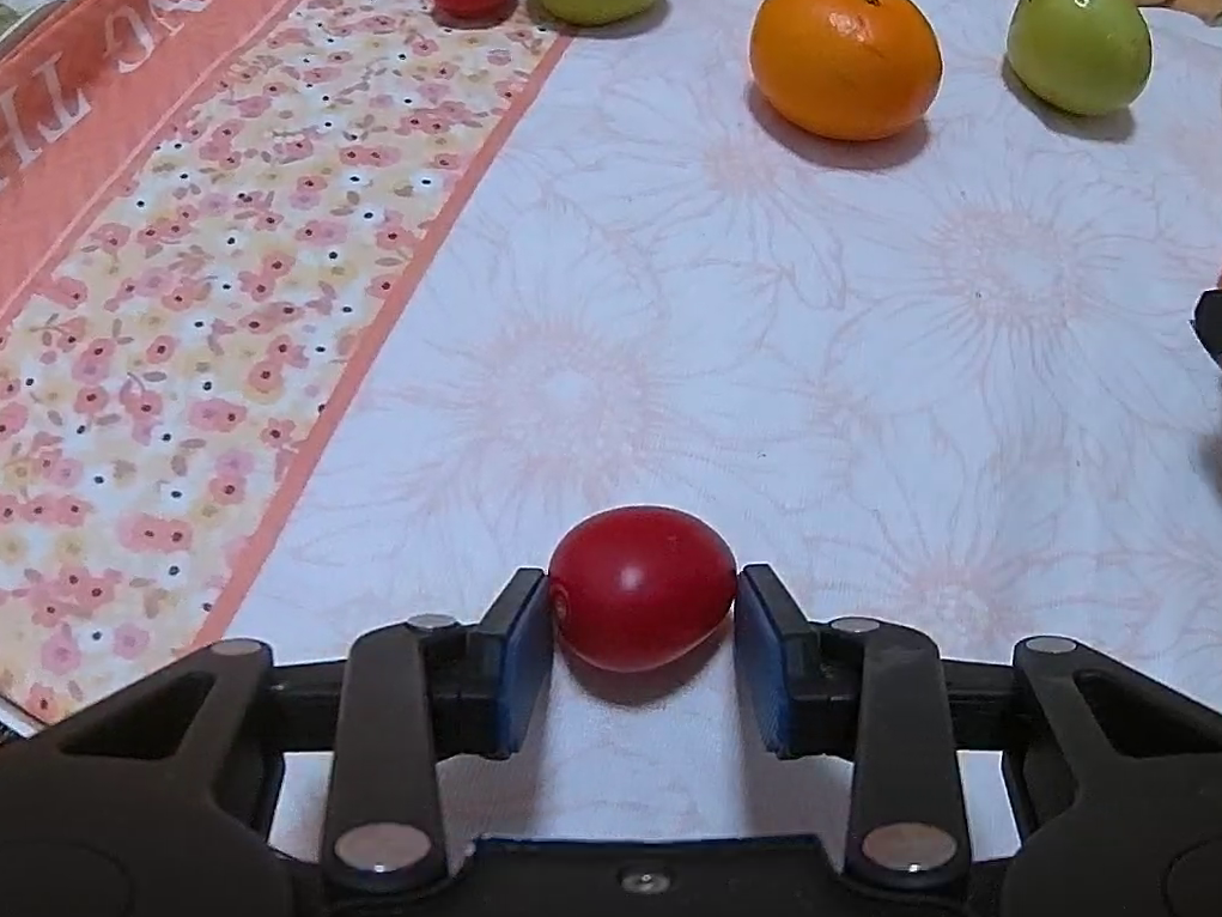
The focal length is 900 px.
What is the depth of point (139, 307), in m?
0.211
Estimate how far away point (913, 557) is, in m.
0.186
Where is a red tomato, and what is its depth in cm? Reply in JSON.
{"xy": [642, 587], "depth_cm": 14.3}
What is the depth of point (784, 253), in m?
0.237
